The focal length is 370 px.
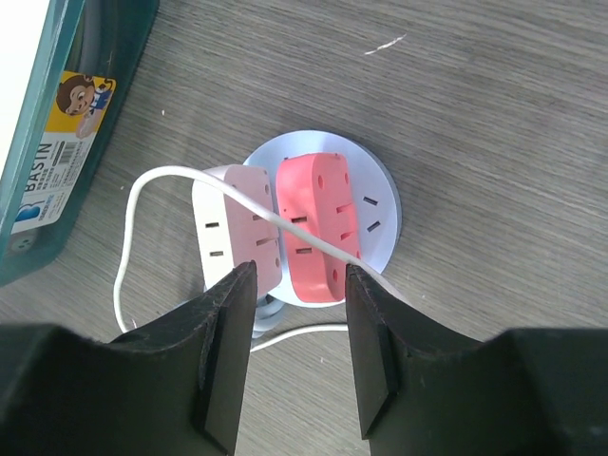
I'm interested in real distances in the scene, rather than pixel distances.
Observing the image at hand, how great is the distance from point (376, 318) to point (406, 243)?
14.1 centimetres

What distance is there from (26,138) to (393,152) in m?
0.21

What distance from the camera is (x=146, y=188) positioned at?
0.28m

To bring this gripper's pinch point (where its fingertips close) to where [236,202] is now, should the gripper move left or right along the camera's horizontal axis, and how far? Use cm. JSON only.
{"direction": "left", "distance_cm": 2.8}

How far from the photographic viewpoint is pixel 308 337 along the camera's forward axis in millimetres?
259

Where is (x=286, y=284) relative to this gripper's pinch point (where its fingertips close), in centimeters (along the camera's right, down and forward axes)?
(-0.8, 1.4, 6.2)

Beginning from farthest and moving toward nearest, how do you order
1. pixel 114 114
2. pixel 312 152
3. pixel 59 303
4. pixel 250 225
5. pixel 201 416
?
pixel 59 303 → pixel 114 114 → pixel 312 152 → pixel 250 225 → pixel 201 416

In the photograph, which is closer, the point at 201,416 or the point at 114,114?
the point at 201,416

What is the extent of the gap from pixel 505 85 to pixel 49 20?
0.755ft

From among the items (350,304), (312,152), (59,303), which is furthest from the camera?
(59,303)

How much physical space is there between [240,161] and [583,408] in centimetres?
23.9

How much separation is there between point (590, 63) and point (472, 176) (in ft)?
0.24

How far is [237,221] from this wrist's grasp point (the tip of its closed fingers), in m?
0.04

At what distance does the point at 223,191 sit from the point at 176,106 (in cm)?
14.7

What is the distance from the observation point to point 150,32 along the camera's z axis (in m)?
0.26

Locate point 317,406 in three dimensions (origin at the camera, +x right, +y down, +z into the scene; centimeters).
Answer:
(0.9, 12.9, 26.7)

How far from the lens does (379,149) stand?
0.22 m

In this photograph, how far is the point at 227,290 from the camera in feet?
0.36

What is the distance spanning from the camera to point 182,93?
258mm

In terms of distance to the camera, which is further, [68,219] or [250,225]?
[68,219]

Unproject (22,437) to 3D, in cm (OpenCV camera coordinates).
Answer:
(-2.4, 1.8, 3.2)

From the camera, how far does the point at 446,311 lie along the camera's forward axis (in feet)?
0.72

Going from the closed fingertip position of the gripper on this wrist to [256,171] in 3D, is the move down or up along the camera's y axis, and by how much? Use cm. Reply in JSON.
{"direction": "up", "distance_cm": 4.6}

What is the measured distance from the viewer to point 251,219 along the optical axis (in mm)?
174

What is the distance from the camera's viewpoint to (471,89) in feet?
0.64

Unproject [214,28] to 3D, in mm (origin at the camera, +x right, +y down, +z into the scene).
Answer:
(-59, -129, 240)
